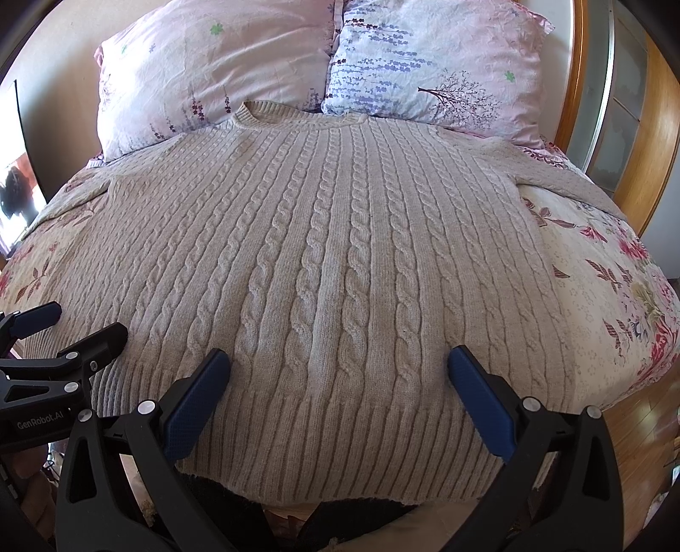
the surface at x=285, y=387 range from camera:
4 inches
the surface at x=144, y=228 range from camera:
7 inches
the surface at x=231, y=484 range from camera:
3 inches
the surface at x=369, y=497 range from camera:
3 inches
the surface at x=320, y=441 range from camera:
3 inches
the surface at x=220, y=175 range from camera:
9 inches
